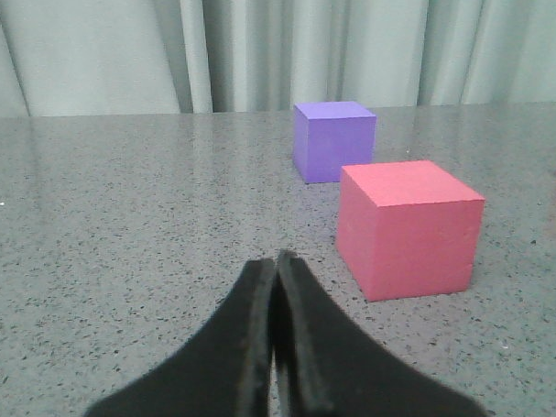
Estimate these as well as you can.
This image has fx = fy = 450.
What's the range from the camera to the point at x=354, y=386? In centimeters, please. 6.5 centimetres
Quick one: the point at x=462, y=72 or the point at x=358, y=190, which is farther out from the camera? the point at x=462, y=72
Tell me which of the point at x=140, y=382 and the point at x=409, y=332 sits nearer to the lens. the point at x=140, y=382
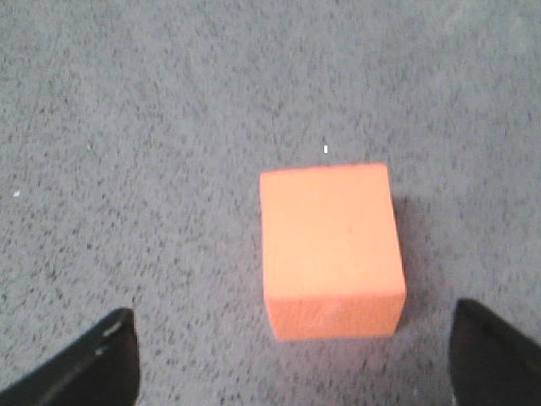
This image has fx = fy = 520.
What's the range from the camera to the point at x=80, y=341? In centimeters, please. 9.7 centimetres
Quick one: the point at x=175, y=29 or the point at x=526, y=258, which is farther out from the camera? the point at x=175, y=29
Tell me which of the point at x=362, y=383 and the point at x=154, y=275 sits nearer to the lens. the point at x=362, y=383
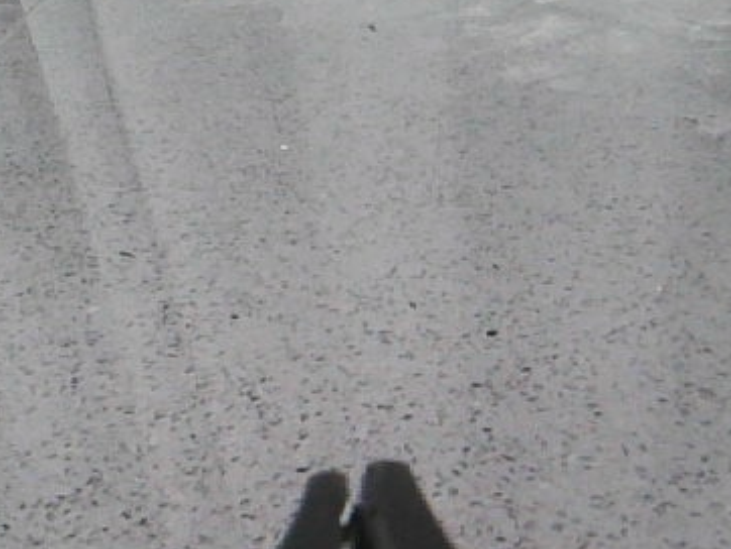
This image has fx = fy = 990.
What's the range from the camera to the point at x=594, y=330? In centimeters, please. 27.4 centimetres
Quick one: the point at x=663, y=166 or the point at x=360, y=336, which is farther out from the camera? the point at x=663, y=166
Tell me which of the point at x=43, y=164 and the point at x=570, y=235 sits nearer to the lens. the point at x=570, y=235
